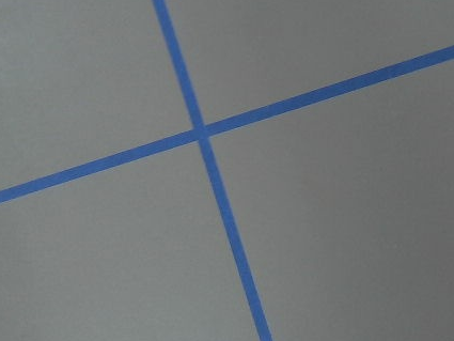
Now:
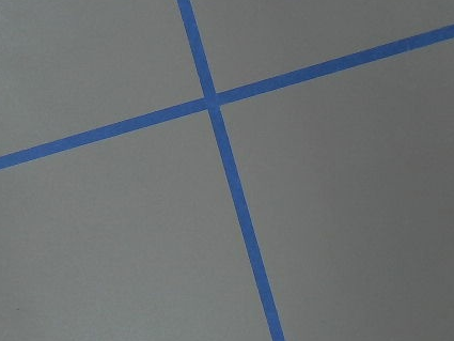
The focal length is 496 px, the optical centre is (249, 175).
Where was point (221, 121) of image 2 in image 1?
[211, 151]
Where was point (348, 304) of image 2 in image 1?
[339, 325]
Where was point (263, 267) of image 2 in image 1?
[255, 292]
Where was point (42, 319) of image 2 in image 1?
out of view
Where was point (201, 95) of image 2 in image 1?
[190, 127]
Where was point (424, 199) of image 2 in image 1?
[410, 222]
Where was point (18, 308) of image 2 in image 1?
[23, 335]
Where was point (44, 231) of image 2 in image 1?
[45, 261]
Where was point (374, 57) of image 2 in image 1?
[356, 85]
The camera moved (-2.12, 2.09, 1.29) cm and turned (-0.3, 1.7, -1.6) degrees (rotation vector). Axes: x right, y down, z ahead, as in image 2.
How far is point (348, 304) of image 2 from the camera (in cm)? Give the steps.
Match in image 1: (339, 325)
Lens distortion: small
Corrected for the turn = (339, 325) rotated by (0.3, -1.7, 1.6) degrees = (320, 324)
Parallax in x = 320 − 348 = -28 px
Pixels from centre = 320 − 249 = 71 px
Depth = (focal length × move right − pixels from centre × move ahead) ÷ parallax = (496 × (-2.12) − 71 × 1.29) ÷ (-28) = (-1051.52 − 91.59) ÷ (-28) = -1143.11 ÷ (-28) = 40.8 cm
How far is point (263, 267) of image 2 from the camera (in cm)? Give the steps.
Match in image 1: (255, 292)
Lens distortion: small
Corrected for the turn = (255, 292) rotated by (0.3, -1.7, 1.6) degrees = (237, 289)
Parallax in x = 237 − 263 = -26 px
Pixels from centre = 237 − 249 = -12 px
Depth = (focal length × move right − pixels from centre × move ahead) ÷ parallax = (496 × (-2.12) − (-12) × 1.29) ÷ (-26) = (-1051.52 − (-15.48)) ÷ (-26) = -1036.04 ÷ (-26) = 39.8 cm
